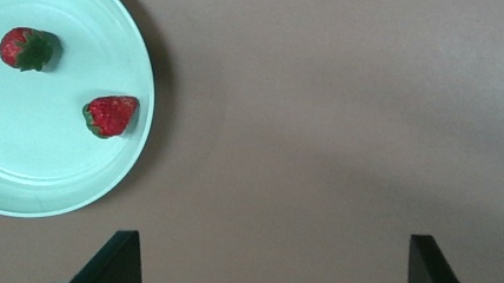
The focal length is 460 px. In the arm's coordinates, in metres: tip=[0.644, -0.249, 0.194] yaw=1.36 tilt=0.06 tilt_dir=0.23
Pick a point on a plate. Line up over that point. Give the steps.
Plate: at (11, 147)
Going straight down, the gripper lands at: (284, 133)
Offset right in the image ≈ -0.214 m
Offset up in the image ≈ -0.006 m
Image right, in the arm's axes = (cos(yaw), sin(yaw)) = (cos(1.36), sin(1.36)) = (0.209, 0.978)
Image up, in the arm's axes = (-sin(yaw), cos(yaw)) = (-0.978, 0.209)
Move = offset right · image right + offset up · image up = -0.214 · (0.209, 0.978) + (-0.006) · (-0.978, 0.209) = (-0.039, -0.211) m
Goal = tip + move = (0.644, -0.249) + (-0.039, -0.211) = (0.605, -0.460) m
Length of the move = √((-0.039)² + (-0.211)²) = 0.215 m
Lined up before moving (within 0.02 m)? 0.215 ≥ 0.02, so no
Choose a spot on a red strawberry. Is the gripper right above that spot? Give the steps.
Red strawberry: at (107, 114)
Going straight down, the gripper lands at: (284, 133)
Offset right in the image ≈ -0.124 m
Offset up in the image ≈ 0.024 m
Image right, in the arm's axes = (cos(yaw), sin(yaw)) = (cos(1.36), sin(1.36)) = (0.209, 0.978)
Image up, in the arm's axes = (-sin(yaw), cos(yaw)) = (-0.978, 0.209)
Move = offset right · image right + offset up · image up = -0.124 · (0.209, 0.978) + 0.024 · (-0.978, 0.209) = (-0.049, -0.116) m
Goal = tip + move = (0.644, -0.249) + (-0.049, -0.116) = (0.595, -0.365) m
Length of the move = √((-0.049)² + (-0.116)²) = 0.126 m
Lined up (within 0.02 m)? 0.126 ≥ 0.02, so no
